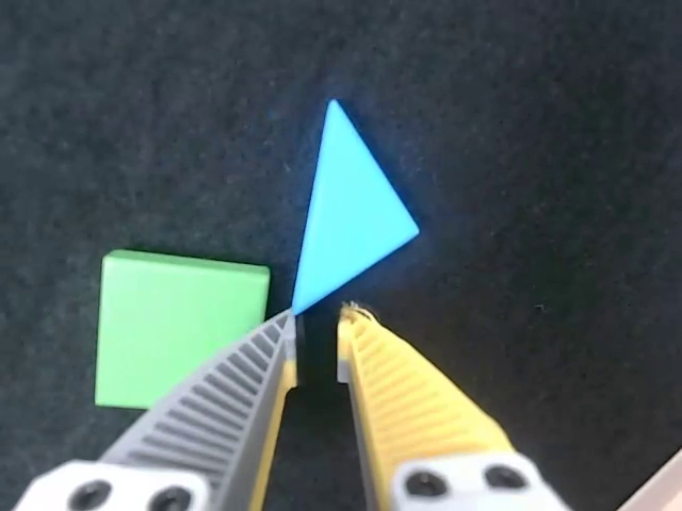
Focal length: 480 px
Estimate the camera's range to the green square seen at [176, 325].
About 10.9 cm
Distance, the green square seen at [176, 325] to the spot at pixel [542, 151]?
About 9.3 cm
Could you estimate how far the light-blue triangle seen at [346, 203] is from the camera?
About 10.5 cm
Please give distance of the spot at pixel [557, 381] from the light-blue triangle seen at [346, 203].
About 7.7 cm
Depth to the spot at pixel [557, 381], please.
About 13.0 cm
